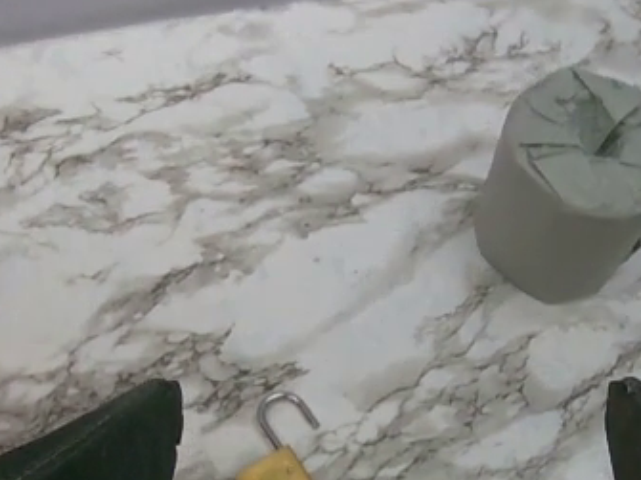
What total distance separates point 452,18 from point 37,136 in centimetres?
34.4

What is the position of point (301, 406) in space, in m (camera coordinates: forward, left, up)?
(0.458, 0.011, -0.102)

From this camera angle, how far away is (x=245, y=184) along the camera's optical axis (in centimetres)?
55.4

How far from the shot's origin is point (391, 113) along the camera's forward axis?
59.0 centimetres

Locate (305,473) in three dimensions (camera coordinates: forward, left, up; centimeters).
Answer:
(42.9, 0.9, -13.5)

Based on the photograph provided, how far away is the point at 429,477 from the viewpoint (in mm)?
434

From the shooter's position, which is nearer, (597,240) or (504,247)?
(597,240)

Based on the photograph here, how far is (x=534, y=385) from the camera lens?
46.4 cm

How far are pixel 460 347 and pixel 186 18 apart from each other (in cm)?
36.1

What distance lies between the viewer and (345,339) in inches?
19.11

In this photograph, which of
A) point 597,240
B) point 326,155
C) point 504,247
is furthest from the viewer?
point 326,155

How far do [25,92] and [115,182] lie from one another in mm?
112

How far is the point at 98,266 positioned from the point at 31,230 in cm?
5.6

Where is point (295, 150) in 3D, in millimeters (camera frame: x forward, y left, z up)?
(571, 17, 66)

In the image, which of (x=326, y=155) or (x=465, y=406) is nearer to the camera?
(x=465, y=406)

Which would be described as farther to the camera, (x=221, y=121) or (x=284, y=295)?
(x=221, y=121)

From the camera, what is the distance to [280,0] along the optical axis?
0.659m

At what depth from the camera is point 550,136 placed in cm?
42.4

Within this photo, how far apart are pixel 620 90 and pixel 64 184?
1.241ft

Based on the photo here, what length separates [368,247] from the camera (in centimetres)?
52.3

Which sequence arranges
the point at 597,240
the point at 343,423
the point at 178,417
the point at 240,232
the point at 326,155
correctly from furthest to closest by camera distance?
the point at 326,155 → the point at 240,232 → the point at 343,423 → the point at 597,240 → the point at 178,417

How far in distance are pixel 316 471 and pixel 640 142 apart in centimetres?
27.2

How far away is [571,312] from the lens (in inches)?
19.39
